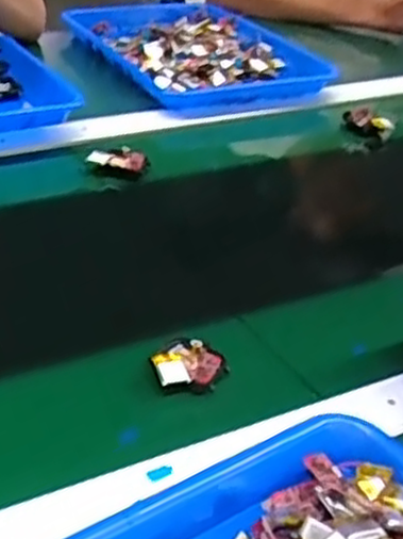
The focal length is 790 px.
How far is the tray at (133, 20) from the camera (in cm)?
99.6
